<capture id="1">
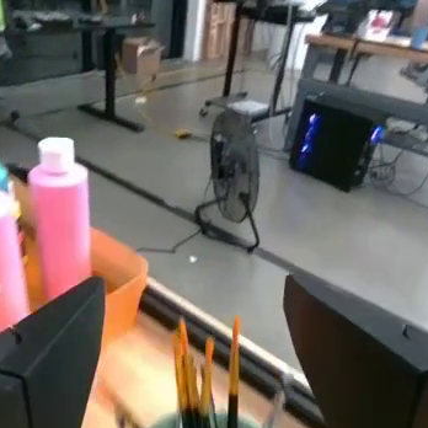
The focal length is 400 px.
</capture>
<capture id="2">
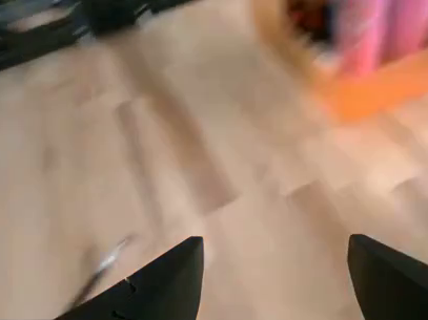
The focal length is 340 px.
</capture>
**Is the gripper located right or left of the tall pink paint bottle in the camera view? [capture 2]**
left

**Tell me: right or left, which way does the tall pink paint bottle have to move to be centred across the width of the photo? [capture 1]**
right

